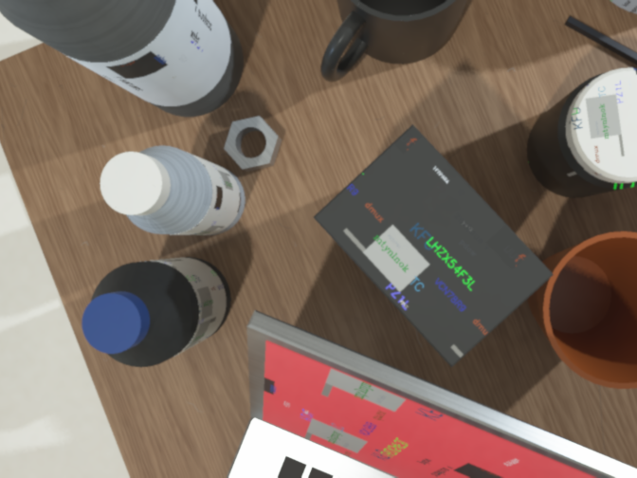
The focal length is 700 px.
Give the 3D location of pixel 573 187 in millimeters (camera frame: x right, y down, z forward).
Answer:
(150, -30, 407)

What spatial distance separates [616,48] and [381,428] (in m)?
0.293

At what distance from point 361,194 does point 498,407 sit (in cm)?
23.2

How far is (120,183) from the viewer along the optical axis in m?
0.339

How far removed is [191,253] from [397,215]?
0.221 meters

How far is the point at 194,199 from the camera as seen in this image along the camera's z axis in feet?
1.226

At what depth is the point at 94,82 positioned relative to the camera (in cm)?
49.5

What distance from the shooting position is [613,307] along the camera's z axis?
0.450m

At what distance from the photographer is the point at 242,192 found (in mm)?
478

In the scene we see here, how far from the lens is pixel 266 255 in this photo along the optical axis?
1.586 ft

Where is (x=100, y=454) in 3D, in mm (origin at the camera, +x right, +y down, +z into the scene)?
(-152, 151, 497)

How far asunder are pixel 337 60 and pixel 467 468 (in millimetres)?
236

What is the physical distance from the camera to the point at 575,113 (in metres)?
0.355

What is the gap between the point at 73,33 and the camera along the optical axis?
11.77 inches

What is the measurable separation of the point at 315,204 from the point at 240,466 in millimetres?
183

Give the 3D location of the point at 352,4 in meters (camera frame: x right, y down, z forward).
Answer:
(0.019, -0.130, 0.387)

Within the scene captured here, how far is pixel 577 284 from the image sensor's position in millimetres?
459
